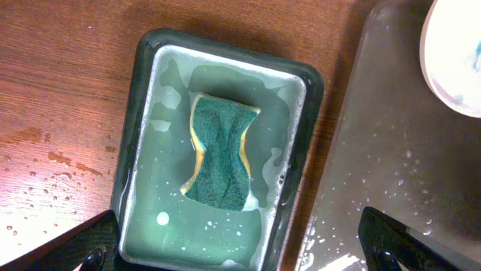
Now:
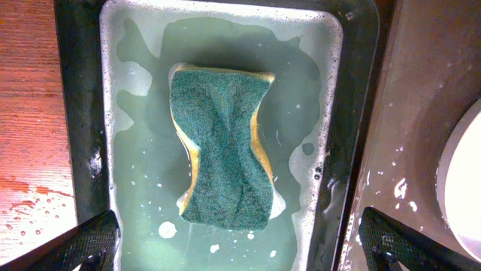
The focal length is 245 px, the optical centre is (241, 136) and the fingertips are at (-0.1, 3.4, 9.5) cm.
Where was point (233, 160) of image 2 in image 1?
[226, 160]
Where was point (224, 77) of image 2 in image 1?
[229, 105]
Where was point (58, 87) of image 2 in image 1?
[112, 94]
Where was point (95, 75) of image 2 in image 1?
[143, 91]
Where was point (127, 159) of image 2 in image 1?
[150, 151]
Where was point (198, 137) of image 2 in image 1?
[206, 141]
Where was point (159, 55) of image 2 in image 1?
[187, 84]
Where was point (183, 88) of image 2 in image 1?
[203, 108]
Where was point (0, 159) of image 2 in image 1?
[56, 139]
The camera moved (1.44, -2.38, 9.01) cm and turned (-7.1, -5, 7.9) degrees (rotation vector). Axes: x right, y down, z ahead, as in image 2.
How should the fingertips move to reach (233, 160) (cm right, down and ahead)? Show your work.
In image 1: (226, 160)
Lens distortion: small
Without the rotation = (226, 160) rotated by (7.1, 5, -7.9) degrees = (249, 130)
Shift in y = 130 - 160 = -30 px
Pixels from centre = 130 - 136 = -6 px
Depth = (focal length * move down - pixels from centre * move ahead) / shift = (245 * (-2.38) - (-6) * 9.01) / (-30) = (-583.1 - (-54.06)) / (-30) = -529.04 / (-30) = 17.6 cm
Right of the camera = (x - centre x) * depth / focal length = (233 - 241) * 17.6 / 245 = -0.6 cm
Down from the camera = (y - centre y) * depth / focal length = (160 - 136) * 17.6 / 245 = 1.7 cm
Offset = (right, down, depth) - fingertips = (-0.6, 1.7, 17.6) - (-0.1, 3.4, 9.5) = (-0.5, -1.7, 8.1) cm
Between the fingers? no
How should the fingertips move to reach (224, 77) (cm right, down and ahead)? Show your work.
In image 1: (229, 105)
Lens distortion: small
Without the rotation = (229, 105) rotated by (7.1, 5, -7.9) degrees = (244, 74)
Shift in x = 244 - 224 = 20 px
Pixels from centre = 244 - 241 = 3 px
Depth = (focal length * move right - pixels from centre * move ahead) / shift = (245 * 1.44 - 3 * 9.01) / 20 = (352.8 - 27.03) / 20 = 325.77 / 20 = 16.3 cm
Right of the camera = (x - centre x) * depth / focal length = (224 - 241) * 16.3 / 245 = -1.1 cm
Down from the camera = (y - centre y) * depth / focal length = (77 - 136) * 16.3 / 245 = -3.9 cm
Offset = (right, down, depth) - fingertips = (-1.1, -3.9, 16.3) - (-0.1, 3.4, 9.5) = (-1.0, -7.3, 6.8) cm
Between the fingers? no
